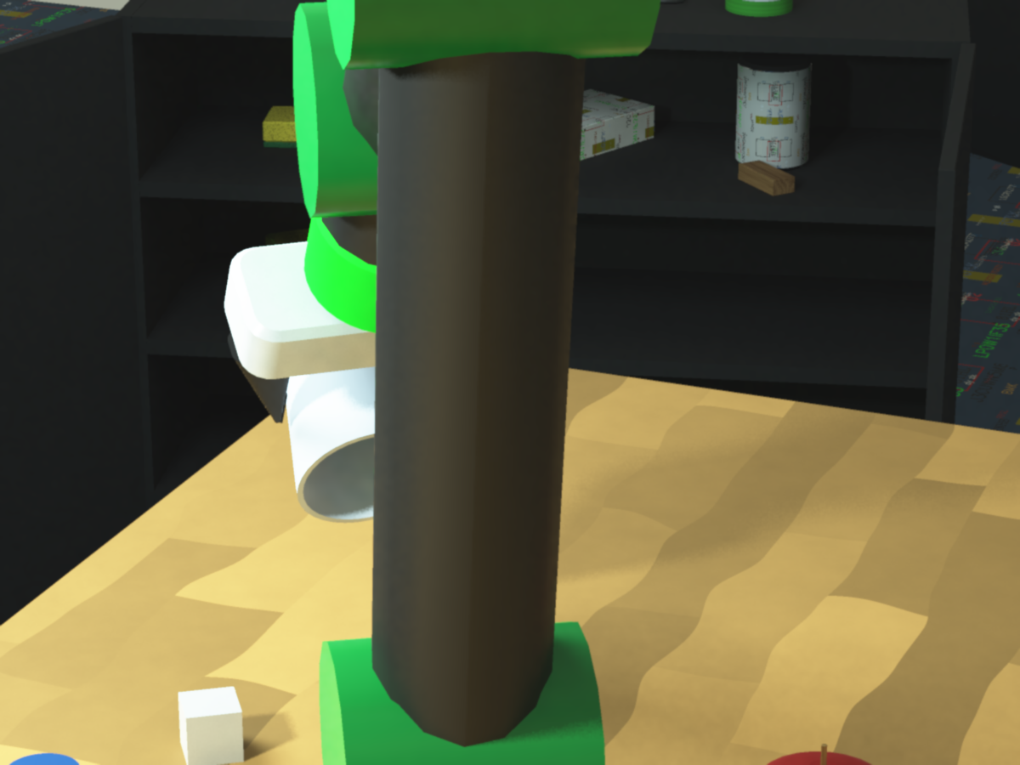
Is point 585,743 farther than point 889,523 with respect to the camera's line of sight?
No

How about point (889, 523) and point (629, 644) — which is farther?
point (889, 523)

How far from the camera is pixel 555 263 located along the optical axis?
3.453 feet

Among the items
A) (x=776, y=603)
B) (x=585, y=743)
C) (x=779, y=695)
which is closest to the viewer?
(x=585, y=743)

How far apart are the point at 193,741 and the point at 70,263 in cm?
160.9

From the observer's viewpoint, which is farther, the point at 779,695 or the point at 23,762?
the point at 779,695

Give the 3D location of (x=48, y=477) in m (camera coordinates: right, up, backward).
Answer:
(-0.462, -0.095, -3.022)

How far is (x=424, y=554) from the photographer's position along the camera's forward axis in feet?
3.64

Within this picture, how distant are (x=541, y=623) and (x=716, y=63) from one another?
2105mm

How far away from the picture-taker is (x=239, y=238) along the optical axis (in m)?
3.33

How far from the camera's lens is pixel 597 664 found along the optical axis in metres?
1.53

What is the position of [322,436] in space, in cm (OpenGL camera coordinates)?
(-9.0, -2.6, -144.8)

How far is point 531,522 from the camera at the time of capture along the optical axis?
1109 mm

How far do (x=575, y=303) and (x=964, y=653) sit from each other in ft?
5.48

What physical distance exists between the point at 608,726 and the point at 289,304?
264 mm

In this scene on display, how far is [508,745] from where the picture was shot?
1157 millimetres

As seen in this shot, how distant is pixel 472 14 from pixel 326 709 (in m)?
0.35

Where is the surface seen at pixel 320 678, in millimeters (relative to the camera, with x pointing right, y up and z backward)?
(-77, -120, -1221)

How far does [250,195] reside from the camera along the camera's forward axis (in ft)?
9.89

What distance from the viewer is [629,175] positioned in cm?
304.1

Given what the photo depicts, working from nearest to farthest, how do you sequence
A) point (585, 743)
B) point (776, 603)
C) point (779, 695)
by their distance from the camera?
point (585, 743) < point (779, 695) < point (776, 603)

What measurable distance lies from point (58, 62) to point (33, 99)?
0.05 metres

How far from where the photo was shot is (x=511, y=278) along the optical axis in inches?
41.07
